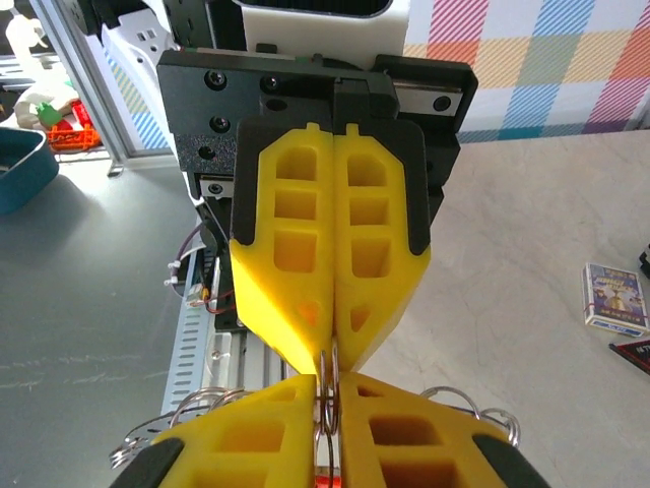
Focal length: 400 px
Pixel [109, 237] lies at roughly 60.7 centimeters from the camera.
The picture puts pixel [499, 174] at a depth of 67.4 centimeters.
A string stretched from pixel [510, 256] to pixel [75, 358] would measure 57.4 centimeters.
The 3D distance between pixel [499, 174] and pixel [385, 68] comes to 61.5 centimeters.
